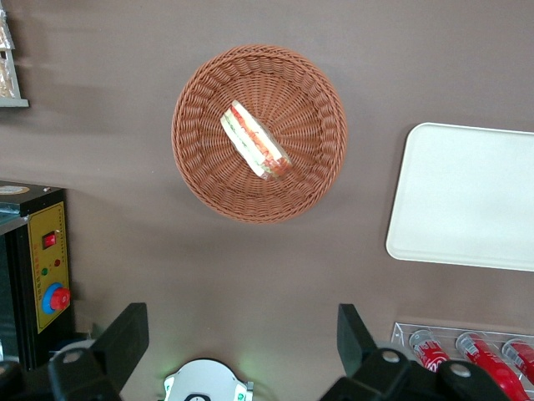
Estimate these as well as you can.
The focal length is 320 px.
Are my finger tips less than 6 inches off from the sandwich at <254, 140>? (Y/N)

N

